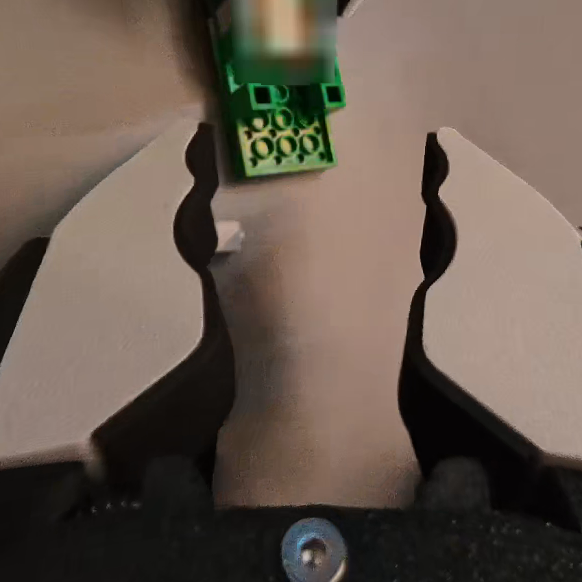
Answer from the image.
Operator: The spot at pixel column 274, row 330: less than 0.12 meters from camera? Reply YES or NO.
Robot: NO
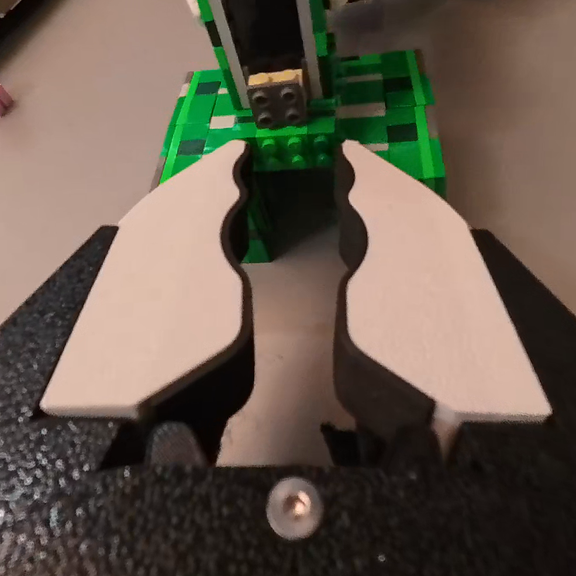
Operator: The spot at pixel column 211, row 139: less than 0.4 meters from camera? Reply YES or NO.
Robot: YES
